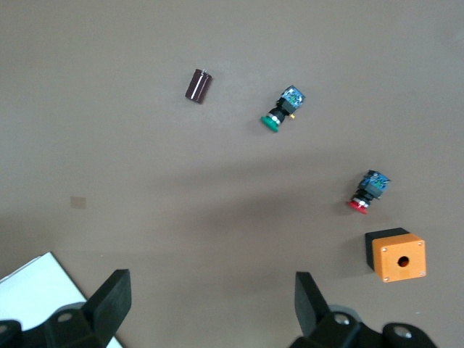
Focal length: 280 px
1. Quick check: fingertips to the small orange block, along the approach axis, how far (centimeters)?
31.5cm
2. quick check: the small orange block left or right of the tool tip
right
